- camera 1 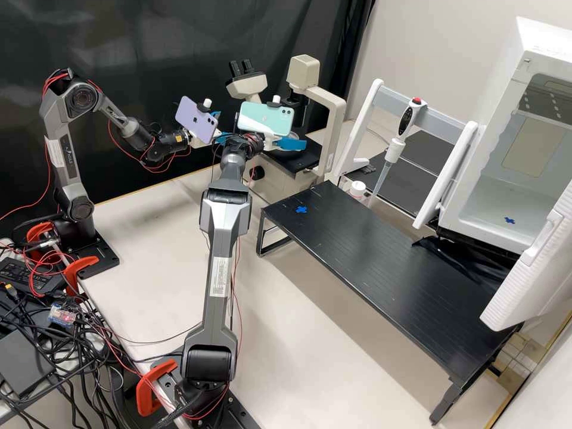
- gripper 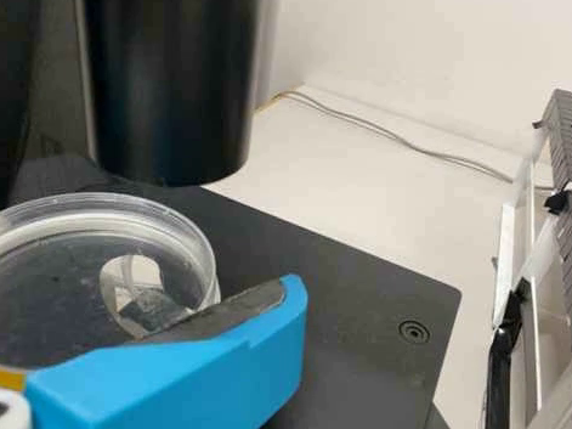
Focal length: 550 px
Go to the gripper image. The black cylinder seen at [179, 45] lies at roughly 126 mm from the camera.
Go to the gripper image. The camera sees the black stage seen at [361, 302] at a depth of 234 mm.
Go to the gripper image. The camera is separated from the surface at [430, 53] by 778 mm.
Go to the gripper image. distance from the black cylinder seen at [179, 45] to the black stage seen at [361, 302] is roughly 144 mm
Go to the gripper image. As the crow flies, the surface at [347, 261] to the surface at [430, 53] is 606 mm.
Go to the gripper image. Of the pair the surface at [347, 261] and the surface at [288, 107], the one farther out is the surface at [288, 107].
